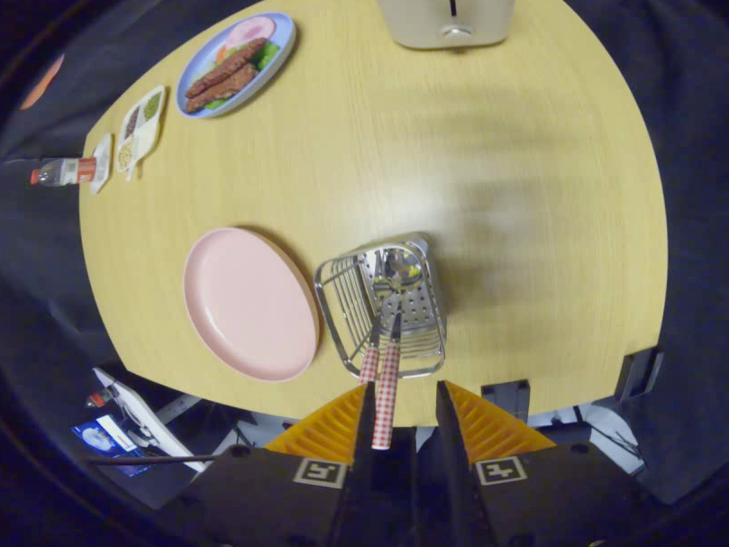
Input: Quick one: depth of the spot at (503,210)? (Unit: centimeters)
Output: The camera sees the spot at (503,210) at a depth of 23.7 centimeters.
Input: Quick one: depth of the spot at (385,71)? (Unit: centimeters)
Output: The camera sees the spot at (385,71) at a depth of 23.1 centimeters.
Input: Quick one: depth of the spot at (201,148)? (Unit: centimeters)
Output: The camera sees the spot at (201,148) at a depth of 31.4 centimeters.
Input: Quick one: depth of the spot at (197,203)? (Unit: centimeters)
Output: The camera sees the spot at (197,203) at a depth of 33.2 centimeters.
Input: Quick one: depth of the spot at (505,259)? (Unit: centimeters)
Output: The camera sees the spot at (505,259) at a depth of 24.5 centimeters.
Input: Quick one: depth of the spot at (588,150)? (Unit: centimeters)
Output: The camera sees the spot at (588,150) at a depth of 19.5 centimeters.
